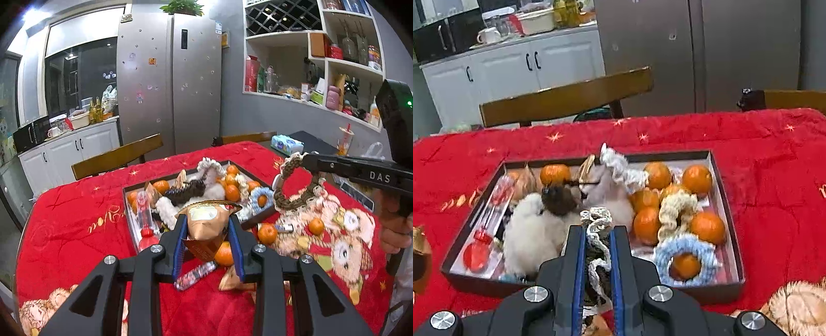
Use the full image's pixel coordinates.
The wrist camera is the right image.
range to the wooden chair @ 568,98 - 33 inches
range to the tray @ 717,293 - 10 inches
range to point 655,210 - 13 inches
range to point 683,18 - 44 inches
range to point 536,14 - 62 inches
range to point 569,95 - 33 inches
